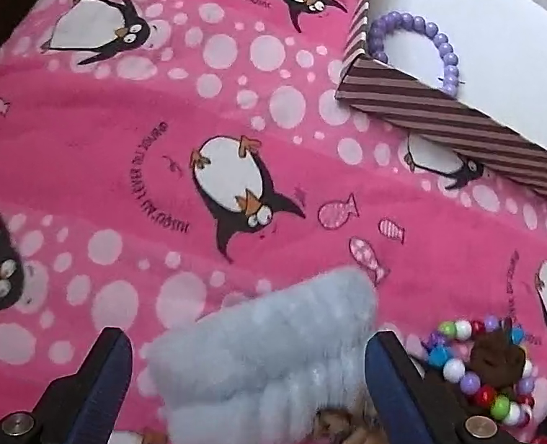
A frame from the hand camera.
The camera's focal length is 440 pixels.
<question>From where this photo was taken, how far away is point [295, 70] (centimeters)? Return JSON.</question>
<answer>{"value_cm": 21.9}</answer>
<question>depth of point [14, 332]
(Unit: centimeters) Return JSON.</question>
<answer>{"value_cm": 14.2}</answer>
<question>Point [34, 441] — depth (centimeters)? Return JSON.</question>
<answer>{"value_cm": 6.7}</answer>
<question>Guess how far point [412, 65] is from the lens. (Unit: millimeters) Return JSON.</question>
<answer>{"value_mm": 241}</answer>
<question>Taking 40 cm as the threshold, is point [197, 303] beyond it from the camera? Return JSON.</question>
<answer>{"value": false}</answer>
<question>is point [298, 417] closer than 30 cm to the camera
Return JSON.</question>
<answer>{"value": true}</answer>
